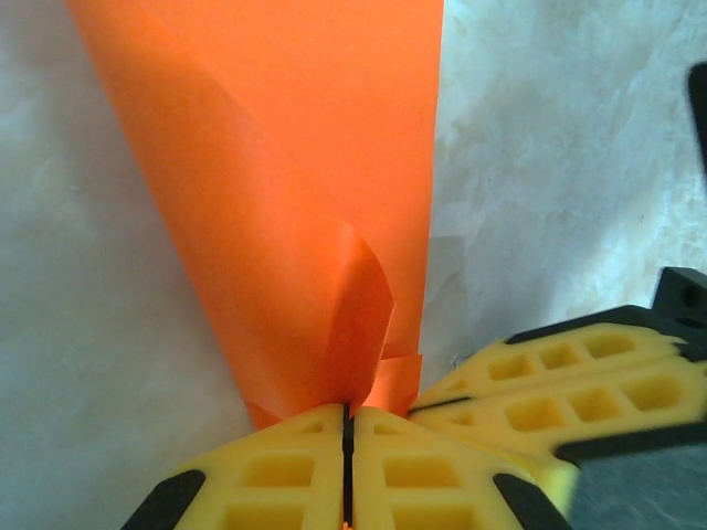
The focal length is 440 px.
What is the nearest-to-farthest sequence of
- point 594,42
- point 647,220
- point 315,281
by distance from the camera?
point 315,281 → point 594,42 → point 647,220

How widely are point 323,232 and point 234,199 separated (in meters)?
0.020

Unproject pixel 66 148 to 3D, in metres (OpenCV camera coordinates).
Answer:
(-0.043, -0.019, 0.067)

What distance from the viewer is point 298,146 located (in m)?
0.089

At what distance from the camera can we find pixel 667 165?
232mm

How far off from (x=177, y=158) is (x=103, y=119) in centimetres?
1.3

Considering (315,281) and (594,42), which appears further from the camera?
(594,42)

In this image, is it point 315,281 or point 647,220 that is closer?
point 315,281

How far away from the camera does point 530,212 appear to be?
0.154 metres

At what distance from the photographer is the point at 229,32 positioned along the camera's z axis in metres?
0.077

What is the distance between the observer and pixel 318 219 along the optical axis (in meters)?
0.089

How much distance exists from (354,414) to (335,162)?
0.053 meters

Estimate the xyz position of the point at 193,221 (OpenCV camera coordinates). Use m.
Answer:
(-0.027, -0.008, 0.076)

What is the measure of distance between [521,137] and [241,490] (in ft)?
0.436

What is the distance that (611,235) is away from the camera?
7.94 inches

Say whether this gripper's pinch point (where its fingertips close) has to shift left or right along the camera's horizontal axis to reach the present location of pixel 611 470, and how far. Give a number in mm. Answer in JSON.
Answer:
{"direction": "right", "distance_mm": 46}

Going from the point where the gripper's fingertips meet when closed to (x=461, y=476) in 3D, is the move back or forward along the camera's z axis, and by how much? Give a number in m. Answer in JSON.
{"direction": "back", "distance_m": 0.030}

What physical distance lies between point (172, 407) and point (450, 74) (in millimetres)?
106

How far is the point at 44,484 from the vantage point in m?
0.073

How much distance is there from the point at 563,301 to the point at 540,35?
10.4 centimetres

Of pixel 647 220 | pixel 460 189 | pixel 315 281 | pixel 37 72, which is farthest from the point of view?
pixel 647 220

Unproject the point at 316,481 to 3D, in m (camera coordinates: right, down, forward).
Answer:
(-0.004, 0.030, 0.061)

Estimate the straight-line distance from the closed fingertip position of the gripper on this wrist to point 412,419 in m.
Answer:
0.018

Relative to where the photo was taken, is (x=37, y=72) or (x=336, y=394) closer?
(x=37, y=72)

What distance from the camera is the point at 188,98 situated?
2.81 inches

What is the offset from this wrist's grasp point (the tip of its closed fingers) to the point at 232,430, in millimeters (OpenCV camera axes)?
(-25, 1, 0)

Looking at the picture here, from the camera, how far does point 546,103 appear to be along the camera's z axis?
14.8 centimetres
